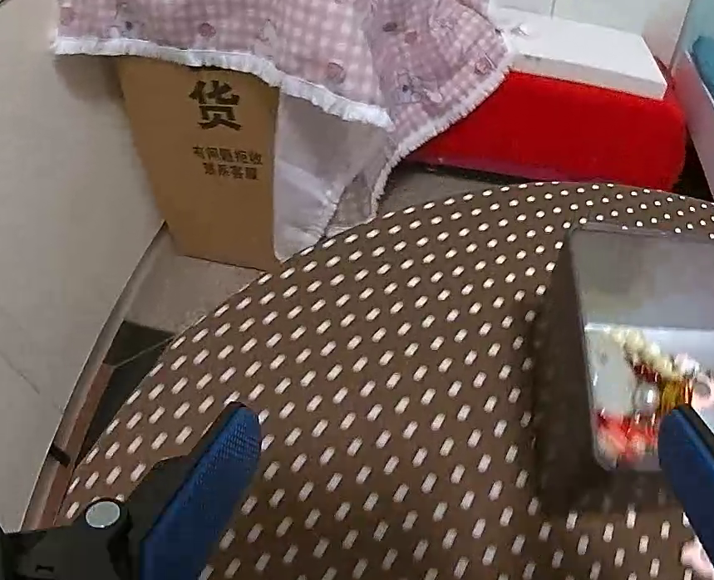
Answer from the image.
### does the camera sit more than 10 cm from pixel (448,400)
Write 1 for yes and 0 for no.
1

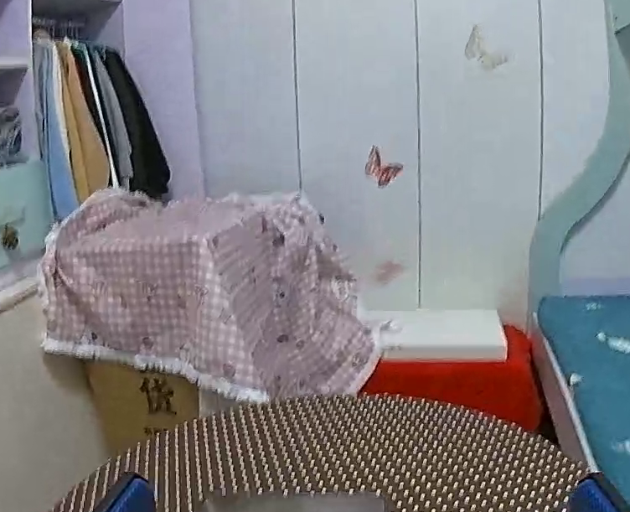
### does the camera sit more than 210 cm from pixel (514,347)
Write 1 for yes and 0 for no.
0

